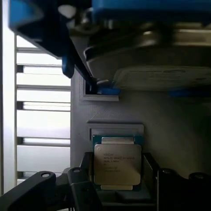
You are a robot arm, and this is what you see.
[request] Relative to the camera, is the spot at pixel (1, 140) nearer than the cpu at (117, 164)?
[reply] no
[request] Relative to the camera, is the spot at pixel (148, 106) nearer than the spot at pixel (92, 161)?
[reply] no
[request] Relative to the camera, is the spot at pixel (58, 156) nearer than the spot at pixel (103, 93)?
[reply] no
[request] So how far away from us is the spot at pixel (47, 138) in this picture in inches? Digits only.
[reply] 7.4
[request] Tell me the distance between the camera and the spot at pixel (5, 71). Use inches. Digits only.
[reply] 7.3
